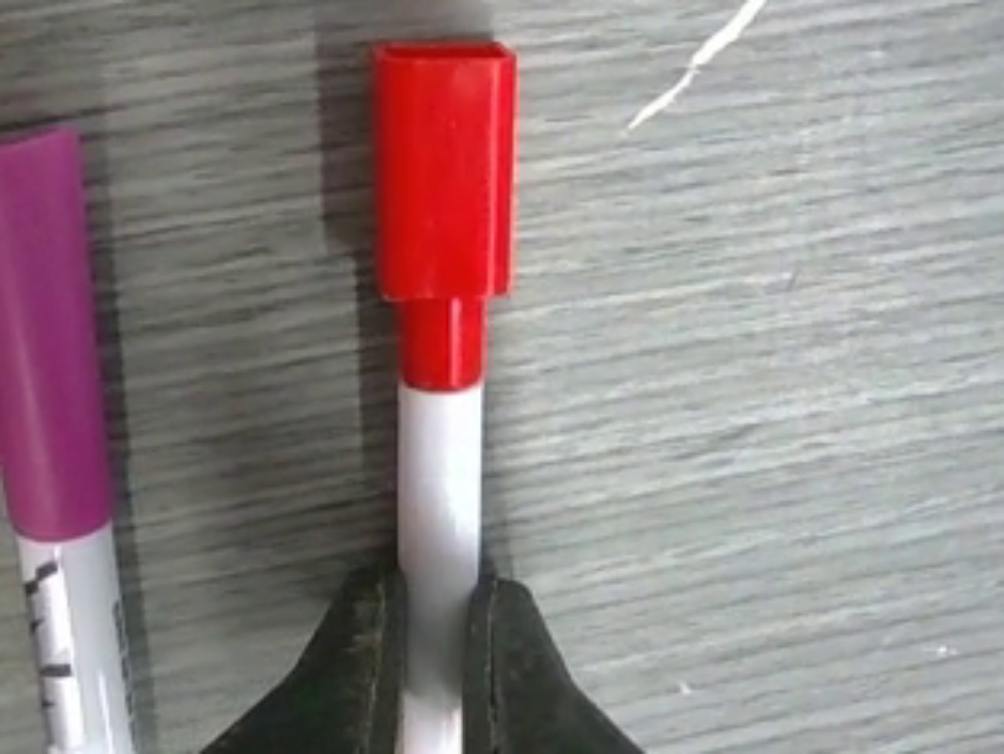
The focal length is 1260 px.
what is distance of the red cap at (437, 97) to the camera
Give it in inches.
I'd estimate 4.6 inches.

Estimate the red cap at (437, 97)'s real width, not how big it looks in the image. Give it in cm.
About 1.3 centimetres.

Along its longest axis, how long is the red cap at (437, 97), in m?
It's about 0.034 metres long.

